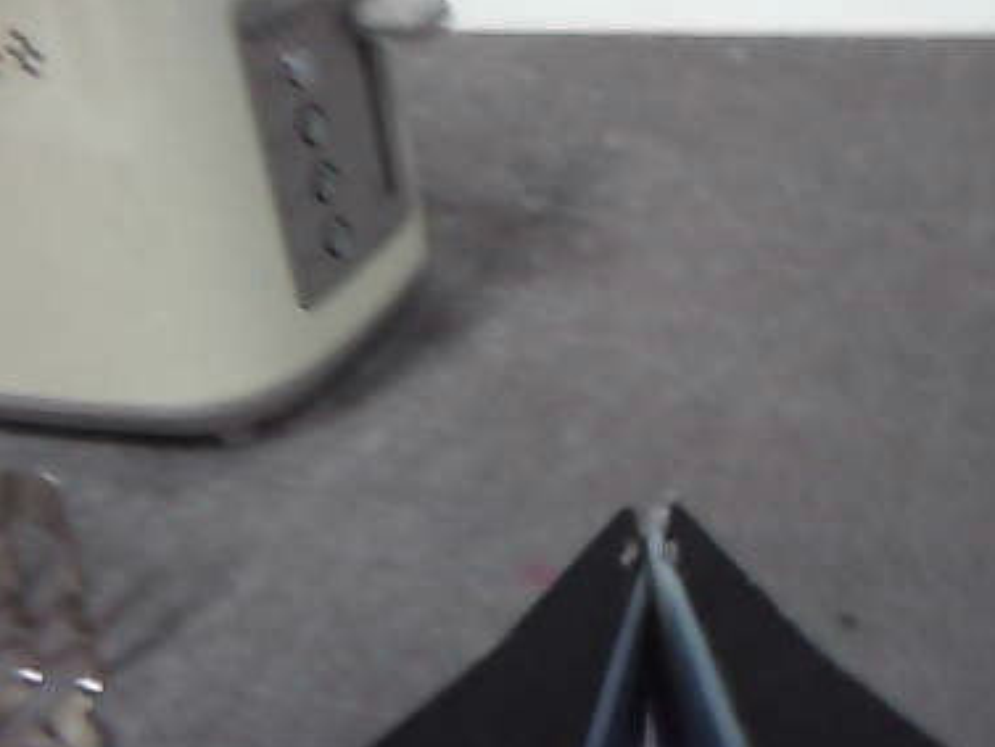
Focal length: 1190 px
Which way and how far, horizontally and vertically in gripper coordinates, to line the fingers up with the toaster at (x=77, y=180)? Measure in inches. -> left by 6.7 inches / down by 0.8 inches
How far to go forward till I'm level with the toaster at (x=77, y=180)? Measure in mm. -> approximately 240 millimeters
